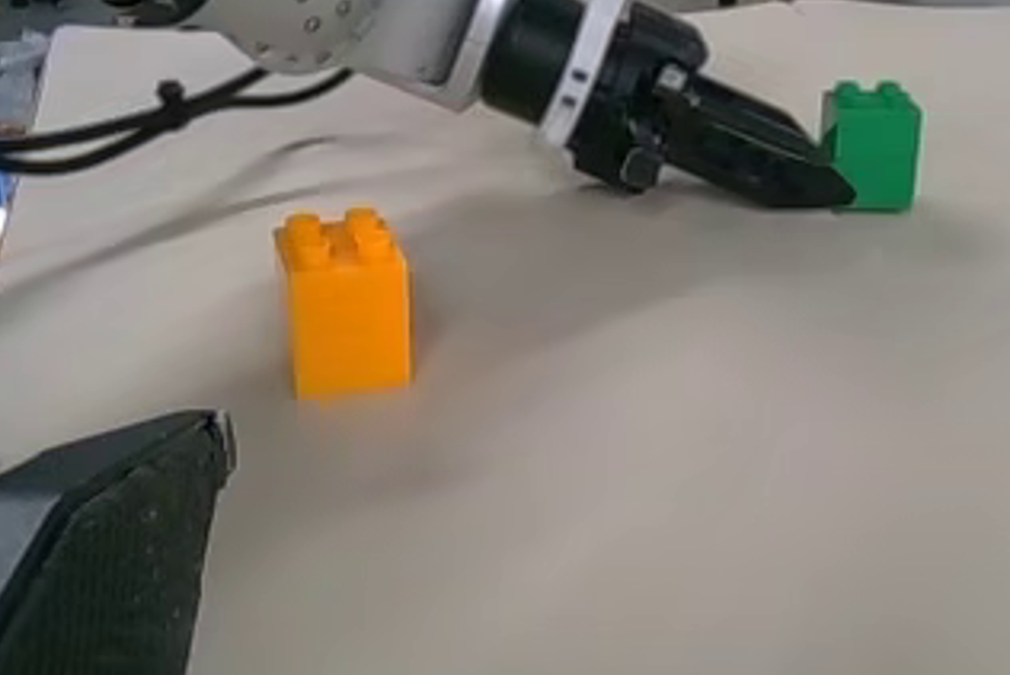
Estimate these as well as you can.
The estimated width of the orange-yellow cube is 3 centimeters.
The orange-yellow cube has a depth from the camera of 33 centimeters.
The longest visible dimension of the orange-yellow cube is 5 centimeters.
